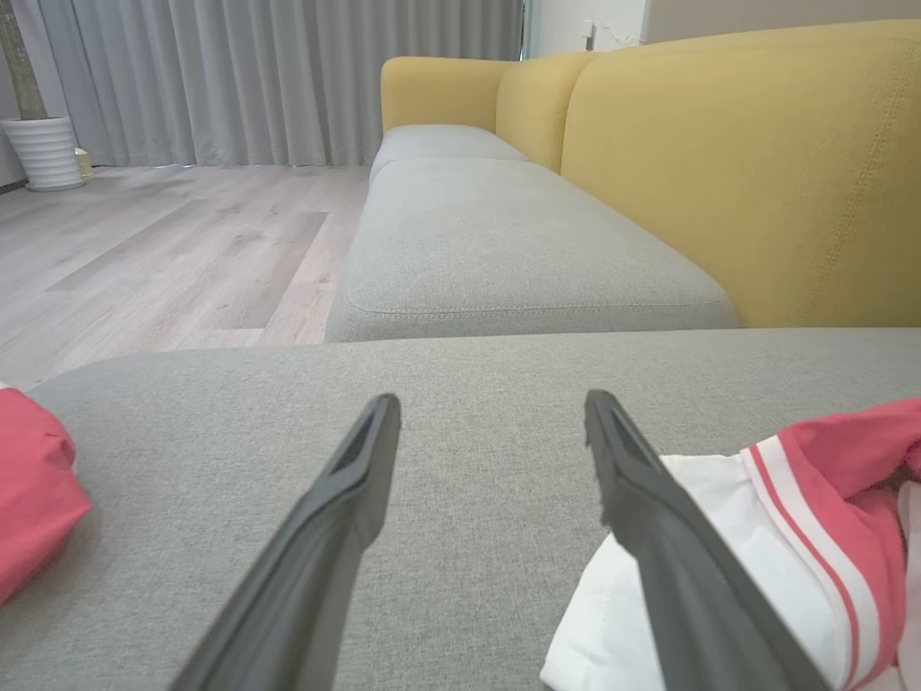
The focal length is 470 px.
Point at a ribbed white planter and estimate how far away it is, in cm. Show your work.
Position in the image: (47, 148)
Opposite edges: (19, 158), (75, 146)
Size in pixels = √((75 − 19)² + (158 − 146)²) = 57 px
Real size ≈ 28.7 cm
Depth = focal length × real size / size in pixels = 470 × 28.7 / 57 = 236.6 cm
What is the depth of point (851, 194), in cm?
53.8
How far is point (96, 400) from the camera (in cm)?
33.2
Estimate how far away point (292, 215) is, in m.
2.20
